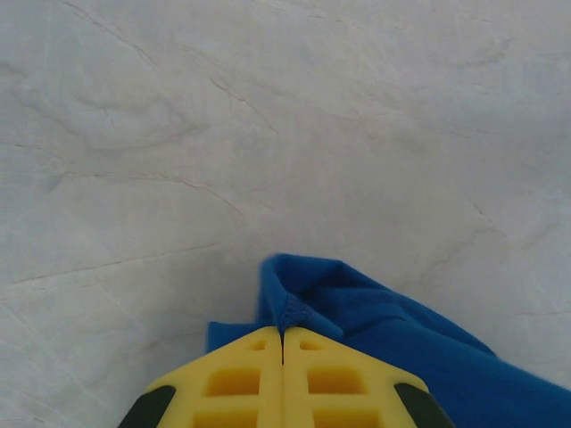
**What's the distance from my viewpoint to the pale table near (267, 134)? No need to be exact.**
Roughly 0.21 metres.

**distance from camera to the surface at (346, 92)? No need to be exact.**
Roughly 0.23 metres.

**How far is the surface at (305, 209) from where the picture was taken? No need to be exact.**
Roughly 0.21 metres.

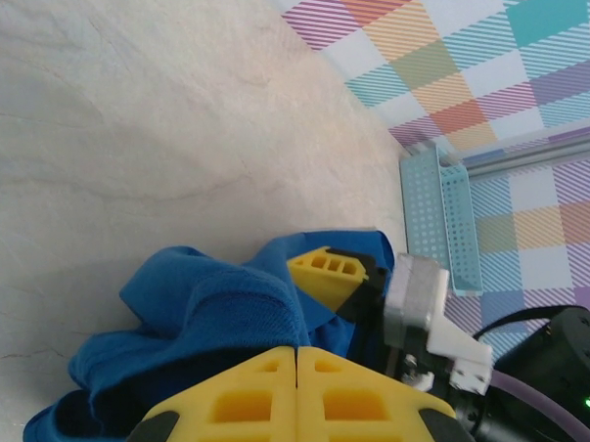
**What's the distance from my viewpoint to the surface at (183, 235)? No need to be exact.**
Roughly 0.36 metres.

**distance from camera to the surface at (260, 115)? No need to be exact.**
Roughly 0.47 metres.

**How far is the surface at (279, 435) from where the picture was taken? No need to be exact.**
Roughly 0.06 metres.

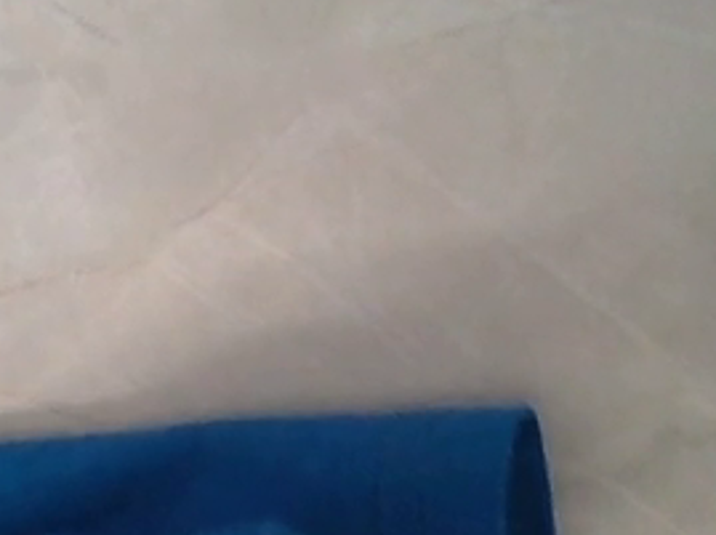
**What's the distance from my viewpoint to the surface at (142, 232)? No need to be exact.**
Roughly 0.16 metres.

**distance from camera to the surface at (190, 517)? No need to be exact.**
Roughly 0.16 metres.

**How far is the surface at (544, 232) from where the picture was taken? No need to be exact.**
Roughly 0.14 metres.

